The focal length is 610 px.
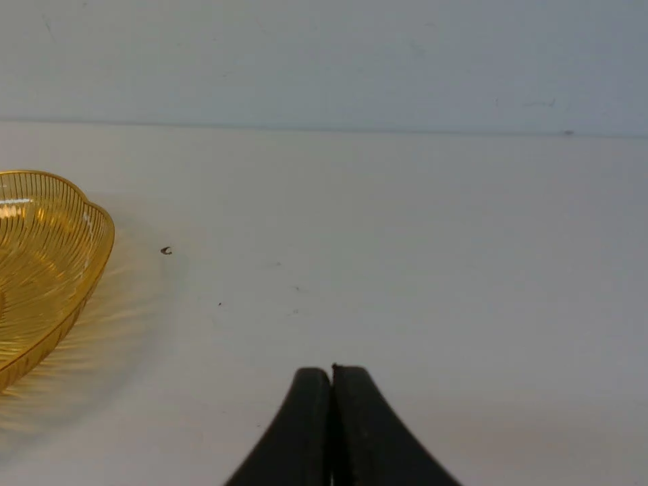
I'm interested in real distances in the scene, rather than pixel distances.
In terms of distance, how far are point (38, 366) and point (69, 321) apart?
0.091ft

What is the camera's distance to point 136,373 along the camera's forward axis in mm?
321

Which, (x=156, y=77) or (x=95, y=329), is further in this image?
(x=156, y=77)

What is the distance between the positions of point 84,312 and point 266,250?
12.1 cm

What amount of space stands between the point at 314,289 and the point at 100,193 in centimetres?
20.7

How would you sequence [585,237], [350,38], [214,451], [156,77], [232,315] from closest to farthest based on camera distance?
1. [214,451]
2. [232,315]
3. [585,237]
4. [350,38]
5. [156,77]

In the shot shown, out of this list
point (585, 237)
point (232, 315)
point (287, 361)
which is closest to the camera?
point (287, 361)

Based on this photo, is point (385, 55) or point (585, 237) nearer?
point (585, 237)

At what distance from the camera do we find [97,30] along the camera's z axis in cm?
53.7

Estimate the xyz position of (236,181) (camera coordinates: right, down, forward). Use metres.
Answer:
(-0.070, -0.049, 0.492)

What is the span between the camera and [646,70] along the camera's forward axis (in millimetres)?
523

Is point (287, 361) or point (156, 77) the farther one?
point (156, 77)

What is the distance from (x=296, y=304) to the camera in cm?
36.8

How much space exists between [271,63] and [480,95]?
18.6 cm

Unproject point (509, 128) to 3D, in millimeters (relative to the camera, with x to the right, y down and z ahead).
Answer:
(168, -104, 563)

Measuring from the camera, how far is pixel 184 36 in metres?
0.535

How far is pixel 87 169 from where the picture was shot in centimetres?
51.0

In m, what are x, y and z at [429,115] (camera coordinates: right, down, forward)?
(0.096, -0.116, 0.561)

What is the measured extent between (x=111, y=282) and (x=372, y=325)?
16.8 cm

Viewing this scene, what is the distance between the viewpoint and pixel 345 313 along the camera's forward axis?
36.1cm

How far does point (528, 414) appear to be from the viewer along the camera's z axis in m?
0.299

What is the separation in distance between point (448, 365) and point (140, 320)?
0.177 meters

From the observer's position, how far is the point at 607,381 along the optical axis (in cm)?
31.8
